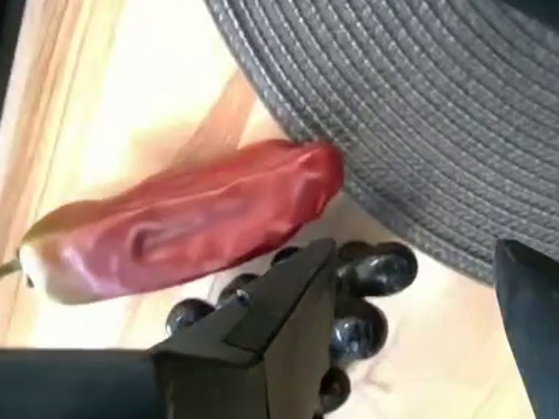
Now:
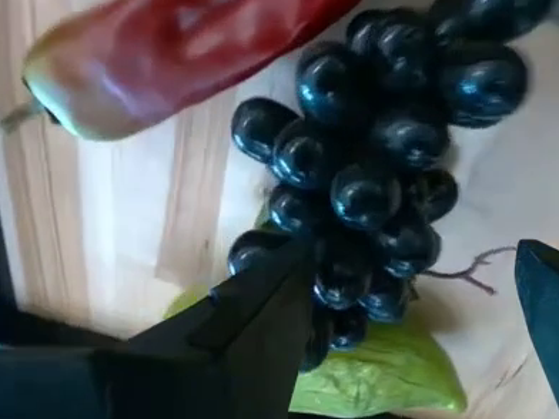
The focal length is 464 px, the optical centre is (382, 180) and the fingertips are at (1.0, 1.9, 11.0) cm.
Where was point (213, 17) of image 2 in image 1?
[173, 239]
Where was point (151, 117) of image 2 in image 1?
[109, 295]
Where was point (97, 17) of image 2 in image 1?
[89, 219]
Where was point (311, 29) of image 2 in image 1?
[242, 258]
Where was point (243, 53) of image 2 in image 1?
[190, 265]
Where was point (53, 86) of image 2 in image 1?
[38, 261]
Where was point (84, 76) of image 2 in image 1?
[65, 259]
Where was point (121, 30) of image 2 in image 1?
[102, 235]
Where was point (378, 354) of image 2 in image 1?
out of view
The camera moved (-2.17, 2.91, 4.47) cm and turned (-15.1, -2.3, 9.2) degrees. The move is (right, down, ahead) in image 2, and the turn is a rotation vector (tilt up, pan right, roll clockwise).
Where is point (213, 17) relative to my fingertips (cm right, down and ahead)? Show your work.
In image 1: (173, 239)
Lens distortion: small
With the camera's turn undone = (173, 239) rotated by (15.1, 2.3, -9.2) degrees = (199, 147)
Parallax in y = 147 − 17 = 130 px
Pixels from centre = 147 − 180 = -33 px
Depth = (focal length × move down − pixels from centre × move ahead) ÷ parallax = (464 × 2.91 − (-33) × 4.47) ÷ 130 = (1350.24 − (-147.51)) ÷ 130 = 1497.75 ÷ 130 = 11.5 cm
Right of the camera = (x − centre x) × depth ÷ focal length = (213 − 382) × 11.5 ÷ 464 = -4.2 cm
Down from the camera = (y − centre y) × depth ÷ focal length = (17 − 180) × 11.5 ÷ 464 = -4.0 cm
From the fingertips = (right, down, depth) − fingertips = (-4.2, -4.0, 11.5) − (1.0, 1.9, 11.0) = (-5.2, -5.9, 0.5) cm
If I closed now, would that point be between the fingertips? no
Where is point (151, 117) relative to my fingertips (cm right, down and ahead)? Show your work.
In image 1: (109, 295)
Lens distortion: small
With the camera's turn undone = (109, 295) rotated by (15.1, 2.3, -9.2) degrees = (155, 208)
Parallax in y = 208 − 117 = 91 px
Pixels from centre = 208 − 180 = 28 px
Depth = (focal length × move down − pixels from centre × move ahead) ÷ parallax = (464 × 2.91 − 28 × 4.47) ÷ 91 = (1350.24 − 125.16) ÷ 91 = 1225.08 ÷ 91 = 13.5 cm
Right of the camera = (x − centre x) × depth ÷ focal length = (151 − 382) × 13.5 ÷ 464 = -6.7 cm
Down from the camera = (y − centre y) × depth ÷ focal length = (117 − 180) × 13.5 ÷ 464 = -1.8 cm
From the fingertips = (right, down, depth) − fingertips = (-6.7, -1.8, 13.5) − (1.0, 1.9, 11.0) = (-7.7, -3.7, 2.5) cm
If I closed now, would that point be between the fingertips? no
